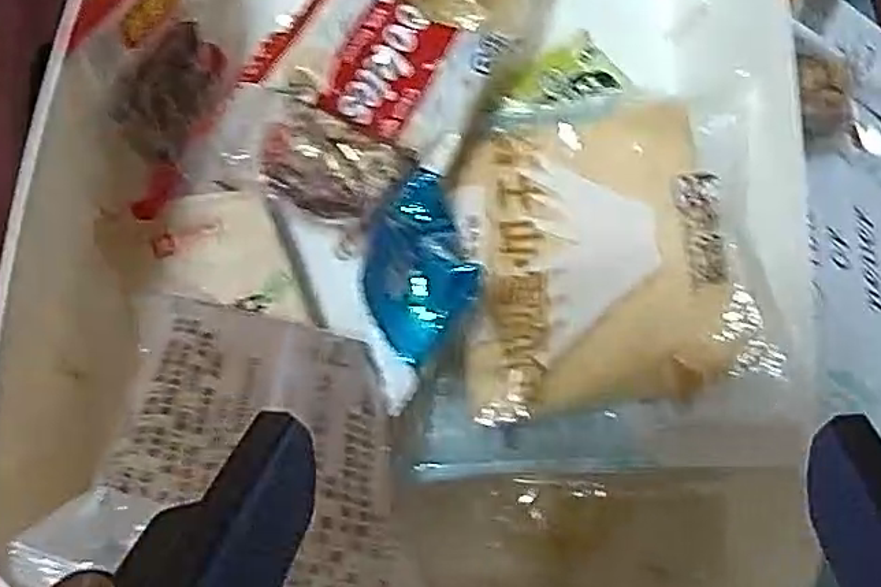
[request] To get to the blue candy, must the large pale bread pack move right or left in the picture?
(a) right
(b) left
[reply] (b)
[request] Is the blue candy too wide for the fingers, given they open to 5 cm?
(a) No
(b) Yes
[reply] (a)
